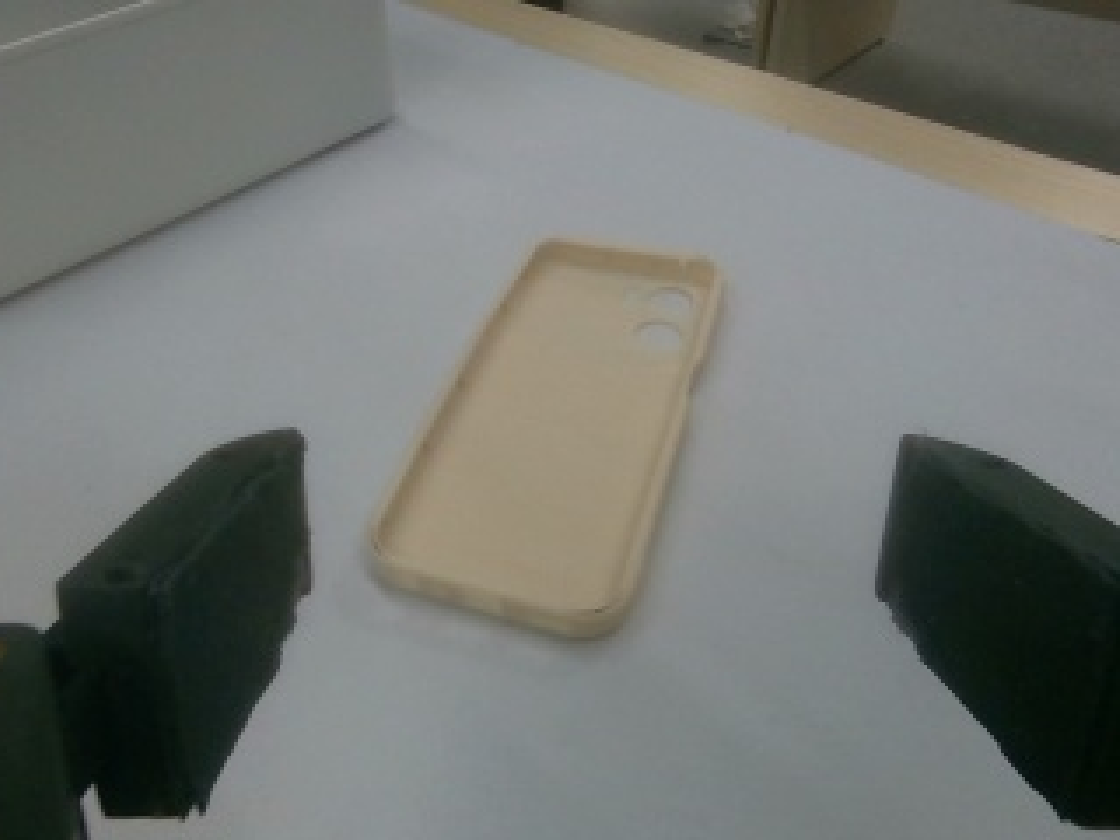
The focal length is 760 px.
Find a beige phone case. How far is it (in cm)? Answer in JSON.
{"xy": [512, 530], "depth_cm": 23.6}
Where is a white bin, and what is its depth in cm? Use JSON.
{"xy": [12, 131], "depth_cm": 29.9}
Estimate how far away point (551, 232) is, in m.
0.342
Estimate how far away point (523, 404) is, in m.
0.272
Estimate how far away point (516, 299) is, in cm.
31.1
